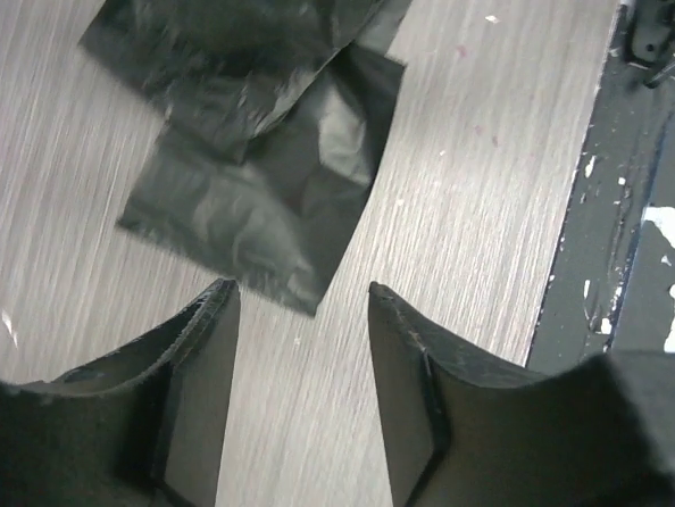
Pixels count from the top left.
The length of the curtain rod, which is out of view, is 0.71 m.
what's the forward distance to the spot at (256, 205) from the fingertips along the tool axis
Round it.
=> 6 inches
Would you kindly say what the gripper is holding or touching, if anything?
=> Nothing, as far as can be seen.
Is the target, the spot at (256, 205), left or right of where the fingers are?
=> left
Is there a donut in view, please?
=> No, there isn't.
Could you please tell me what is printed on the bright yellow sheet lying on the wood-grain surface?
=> The crumpled, shiny sheet on the surface is black or dark grey, not bright yellow.
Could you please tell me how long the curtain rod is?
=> 0.71 m
